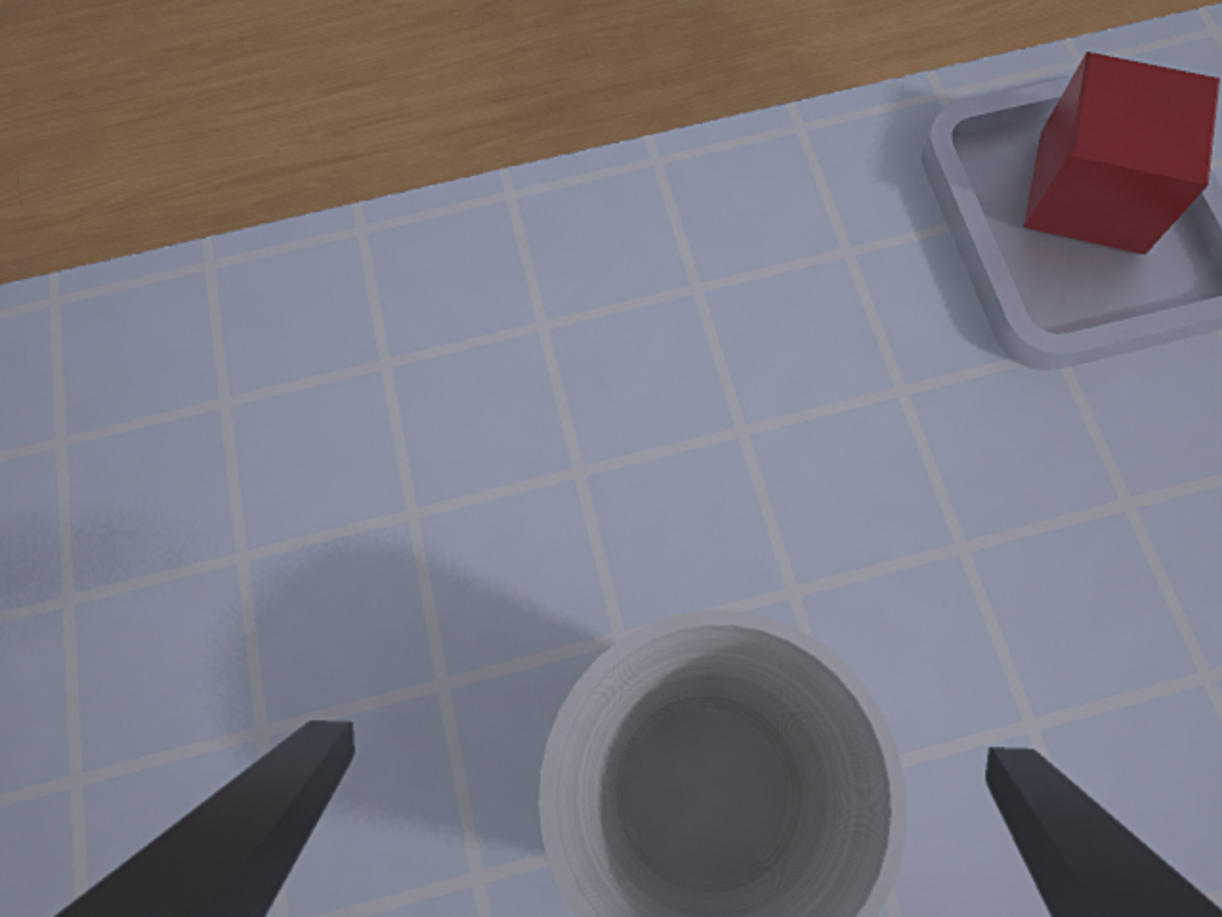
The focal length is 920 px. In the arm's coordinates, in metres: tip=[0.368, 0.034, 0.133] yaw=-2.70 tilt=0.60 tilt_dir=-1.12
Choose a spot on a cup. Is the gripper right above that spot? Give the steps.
Cup: at (722, 778)
Going straight down, the gripper lands at: (666, 768)
Error right in the picture ≈ 0.016 m
Error up in the picture ≈ -0.002 m
Picture right, in the arm's axes = (cos(yaw), sin(yaw)) = (cos(-2.70), sin(-2.70)) = (-0.904, -0.427)
Picture up, in the arm's axes = (-sin(yaw), cos(yaw)) = (0.427, -0.904)
Move = error right · picture right + error up · picture up = 0.016 · (-0.904, -0.427) + (-0.002) · (0.427, -0.904) = (-0.015, -0.005) m
New position = tip + move = (0.368, 0.034) + (-0.015, -0.005) = (0.353, 0.029) m
Length of the move = √((-0.015)² + (-0.005)²) = 0.016 m
Lined up (within 0.02 m)? 0.016 < 0.02, so yes
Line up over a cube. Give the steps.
Cube: at (1123, 153)
Going straight down, the gripper lands at: (666, 768)
Error right in the picture ≈ 0.129 m
Error up in the picture ≈ 0.176 m
Picture right, in the arm's axes = (cos(yaw), sin(yaw)) = (cos(-2.70), sin(-2.70)) = (-0.904, -0.427)
Picture up, in the arm's axes = (-sin(yaw), cos(yaw)) = (0.427, -0.904)
Move = error right · picture right + error up · picture up = 0.129 · (-0.904, -0.427) + 0.176 · (0.427, -0.904) = (-0.041, -0.214) m
New position = tip + move = (0.368, 0.034) + (-0.041, -0.214) = (0.327, -0.180) m
Length of the move = √((-0.041)² + (-0.214)²) = 0.218 m
Lined up to begin with (within 0.02 m)? 0.218 ≥ 0.02, so no
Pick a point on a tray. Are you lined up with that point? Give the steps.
Tray: at (1066, 277)
Going straight down, the gripper lands at: (666, 768)
Error right in the picture ≈ 0.127 m
Error up in the picture ≈ 0.158 m
Picture right, in the arm's axes = (cos(yaw), sin(yaw)) = (cos(-2.70), sin(-2.70)) = (-0.904, -0.427)
Picture up, in the arm's axes = (-sin(yaw), cos(yaw)) = (0.427, -0.904)
Move = error right · picture right + error up · picture up = 0.127 · (-0.904, -0.427) + 0.158 · (0.427, -0.904) = (-0.047, -0.197) m
New position = tip + move = (0.368, 0.034) + (-0.047, -0.197) = (0.321, -0.163) m
Length of the move = √((-0.047)² + (-0.197)²) = 0.203 m
Lined up (within 0.02 m)? 0.203 ≥ 0.02, so no
